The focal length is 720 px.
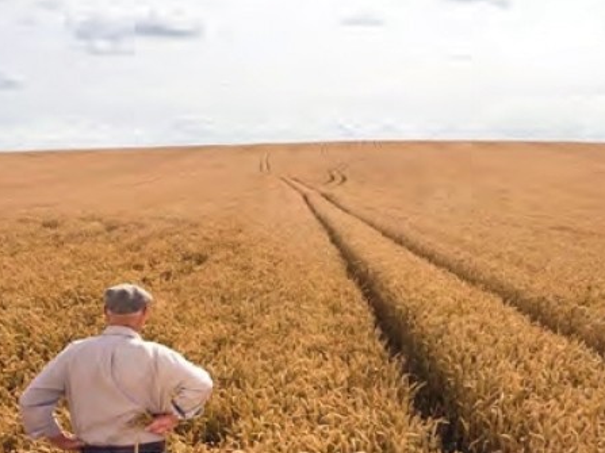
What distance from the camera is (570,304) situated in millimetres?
12859

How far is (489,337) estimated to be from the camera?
9.36 meters

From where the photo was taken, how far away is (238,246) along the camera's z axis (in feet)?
72.5

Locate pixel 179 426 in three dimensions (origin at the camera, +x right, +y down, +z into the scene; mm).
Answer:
(-1115, 1819, 6515)

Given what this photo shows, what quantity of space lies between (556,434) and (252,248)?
52.5 feet

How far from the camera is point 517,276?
16441mm

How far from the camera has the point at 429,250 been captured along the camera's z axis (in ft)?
75.4

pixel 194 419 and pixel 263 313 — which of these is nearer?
pixel 194 419

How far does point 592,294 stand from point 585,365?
6.25 meters

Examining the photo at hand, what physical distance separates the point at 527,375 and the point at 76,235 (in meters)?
23.4

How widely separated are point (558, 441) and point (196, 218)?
100ft

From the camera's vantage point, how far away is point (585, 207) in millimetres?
51280

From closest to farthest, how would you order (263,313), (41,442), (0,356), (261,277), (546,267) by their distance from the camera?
(41,442) → (0,356) → (263,313) → (261,277) → (546,267)

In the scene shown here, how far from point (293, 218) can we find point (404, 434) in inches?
1132

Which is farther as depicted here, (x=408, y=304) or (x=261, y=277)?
(x=261, y=277)

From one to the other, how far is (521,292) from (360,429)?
31.2 feet

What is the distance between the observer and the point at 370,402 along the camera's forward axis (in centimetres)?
668

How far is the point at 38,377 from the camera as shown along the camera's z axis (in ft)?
14.8

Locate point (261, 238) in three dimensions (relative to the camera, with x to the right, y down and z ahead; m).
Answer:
(-1.36, 0.42, 24.17)

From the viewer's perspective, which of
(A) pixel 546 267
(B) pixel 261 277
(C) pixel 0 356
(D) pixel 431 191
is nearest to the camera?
(C) pixel 0 356

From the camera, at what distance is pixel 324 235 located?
26.7m

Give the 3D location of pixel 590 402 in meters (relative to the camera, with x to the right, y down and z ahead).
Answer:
(2.66, 1.63, 6.51)

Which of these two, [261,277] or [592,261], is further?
[592,261]
